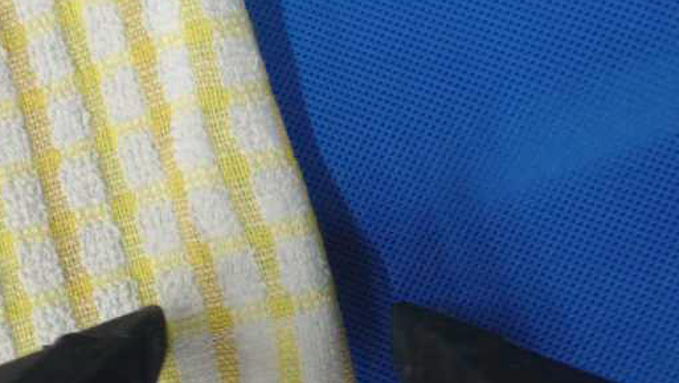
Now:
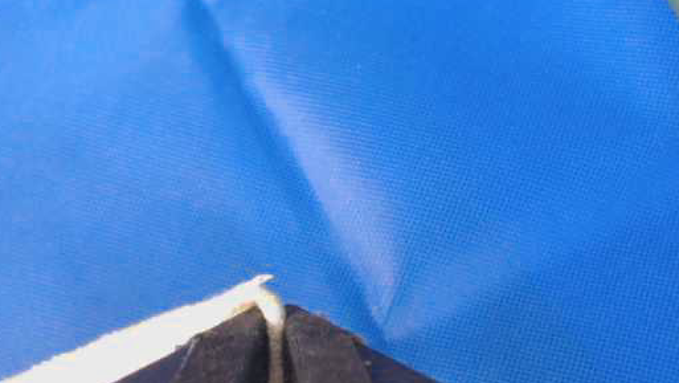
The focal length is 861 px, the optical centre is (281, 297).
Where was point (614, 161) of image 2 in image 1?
out of view
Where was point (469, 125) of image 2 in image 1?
out of view
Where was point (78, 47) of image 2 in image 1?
out of view
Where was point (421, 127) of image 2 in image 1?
out of view
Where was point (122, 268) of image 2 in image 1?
out of view
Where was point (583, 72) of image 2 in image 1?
out of view
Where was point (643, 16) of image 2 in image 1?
out of view
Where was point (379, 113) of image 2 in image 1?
out of view
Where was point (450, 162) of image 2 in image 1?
out of view
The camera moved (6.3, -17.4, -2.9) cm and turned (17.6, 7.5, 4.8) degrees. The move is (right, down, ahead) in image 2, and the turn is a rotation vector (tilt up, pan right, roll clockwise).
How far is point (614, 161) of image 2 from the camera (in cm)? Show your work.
Match in image 1: out of view, so can't triangulate
Depth by eye: about 26.1 cm
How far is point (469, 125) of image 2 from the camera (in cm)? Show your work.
Match in image 1: out of view, so can't triangulate
Depth by eye: about 26.7 cm
